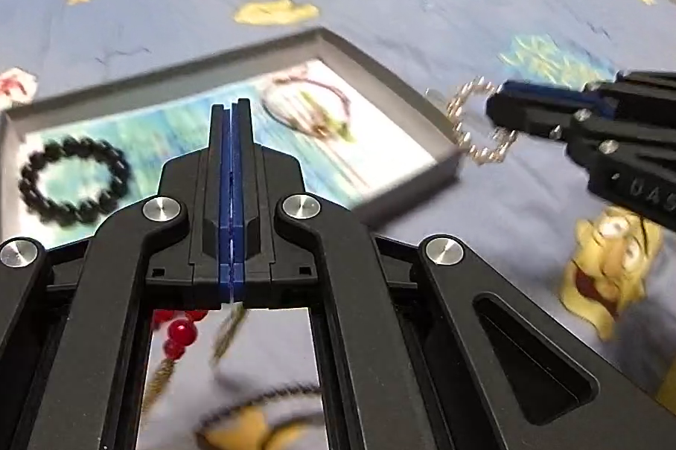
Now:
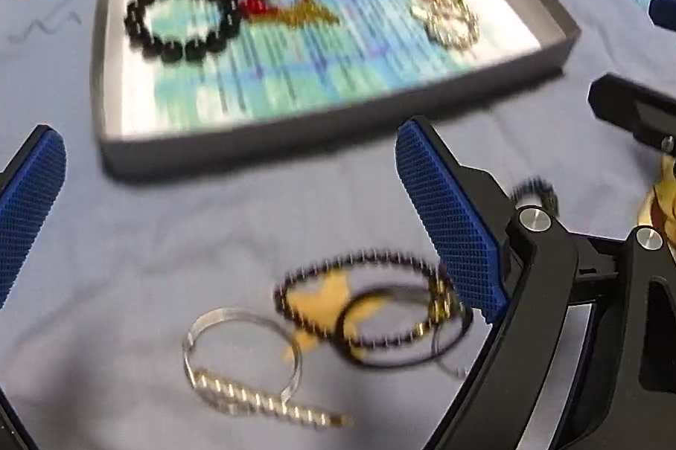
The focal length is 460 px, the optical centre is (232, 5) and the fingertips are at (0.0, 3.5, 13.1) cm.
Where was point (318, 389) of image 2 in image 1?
out of view
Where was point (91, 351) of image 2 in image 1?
out of view
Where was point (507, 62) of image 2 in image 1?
[399, 186]
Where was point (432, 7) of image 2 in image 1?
[317, 142]
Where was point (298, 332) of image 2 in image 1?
out of view
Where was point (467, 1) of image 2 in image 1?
[353, 130]
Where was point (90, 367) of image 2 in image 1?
out of view
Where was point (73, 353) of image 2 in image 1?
out of view
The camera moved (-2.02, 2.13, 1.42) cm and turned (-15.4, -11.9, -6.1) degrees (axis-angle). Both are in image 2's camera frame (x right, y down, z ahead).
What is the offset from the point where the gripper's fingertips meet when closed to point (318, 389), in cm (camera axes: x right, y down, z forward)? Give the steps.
Same point in image 1: out of view, so can't triangulate
Depth ≈ 13.6 cm
Right of the camera ≈ 3.5 cm
Down from the camera ≈ 15.7 cm
Offset = (right, down, depth) − fingertips = (3.5, 15.7, 13.6) − (0.0, 3.5, 13.1) = (3.5, 12.2, 0.5) cm
Would closing now pinch that exact spot? no
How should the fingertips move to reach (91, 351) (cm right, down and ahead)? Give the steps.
Same point in image 1: out of view, so can't triangulate
Depth ≈ 14.4 cm
Right of the camera ≈ -5.9 cm
Down from the camera ≈ 14.4 cm
Offset = (right, down, depth) − fingertips = (-5.9, 14.4, 14.4) − (0.0, 3.5, 13.1) = (-5.9, 10.9, 1.3) cm
Would closing now pinch that exact spot? no
